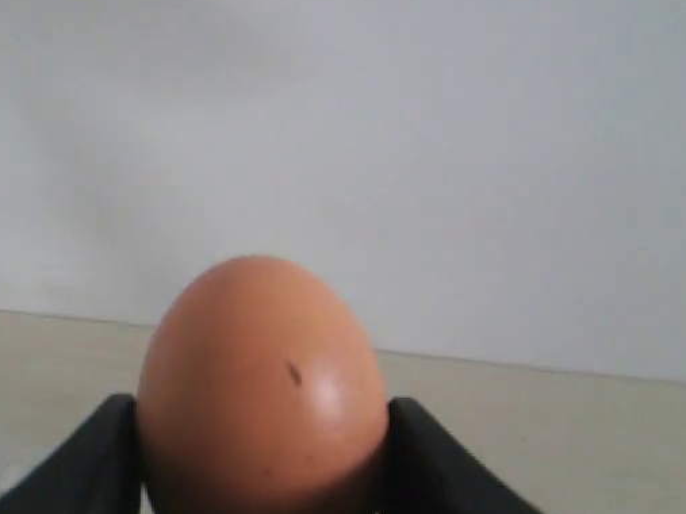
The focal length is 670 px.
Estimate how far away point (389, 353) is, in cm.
58.2
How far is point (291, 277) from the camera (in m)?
0.11
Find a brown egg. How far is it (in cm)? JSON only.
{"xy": [261, 398], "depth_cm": 9.6}
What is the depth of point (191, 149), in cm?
50.0
